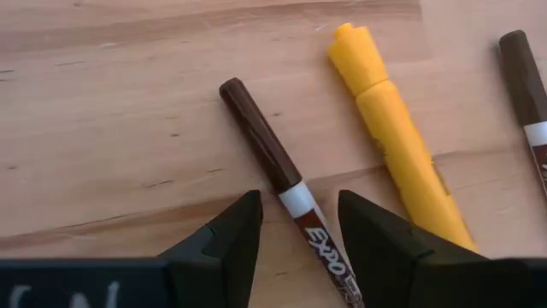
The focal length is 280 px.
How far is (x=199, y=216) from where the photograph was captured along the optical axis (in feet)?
0.36

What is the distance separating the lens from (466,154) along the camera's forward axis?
139 mm

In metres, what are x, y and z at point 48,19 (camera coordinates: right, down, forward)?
(-0.086, -0.052, 0.104)

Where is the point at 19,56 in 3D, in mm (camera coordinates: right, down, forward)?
(-94, -37, 101)

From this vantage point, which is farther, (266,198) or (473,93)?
(473,93)

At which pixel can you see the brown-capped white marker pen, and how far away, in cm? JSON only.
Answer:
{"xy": [286, 185], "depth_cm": 10.7}

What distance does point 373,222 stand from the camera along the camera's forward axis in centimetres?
7.6

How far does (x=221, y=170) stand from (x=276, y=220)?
0.03 metres

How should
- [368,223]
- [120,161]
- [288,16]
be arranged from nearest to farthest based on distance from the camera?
[368,223] < [120,161] < [288,16]

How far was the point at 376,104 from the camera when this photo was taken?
11.6cm

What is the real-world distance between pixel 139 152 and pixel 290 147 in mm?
60

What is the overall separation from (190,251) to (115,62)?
8.6 centimetres

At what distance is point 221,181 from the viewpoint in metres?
0.11

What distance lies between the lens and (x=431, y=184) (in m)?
0.12

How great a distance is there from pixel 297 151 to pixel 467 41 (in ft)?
0.37

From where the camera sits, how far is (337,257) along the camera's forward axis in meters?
0.11

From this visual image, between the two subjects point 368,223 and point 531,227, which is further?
point 531,227

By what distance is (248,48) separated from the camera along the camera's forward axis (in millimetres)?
120
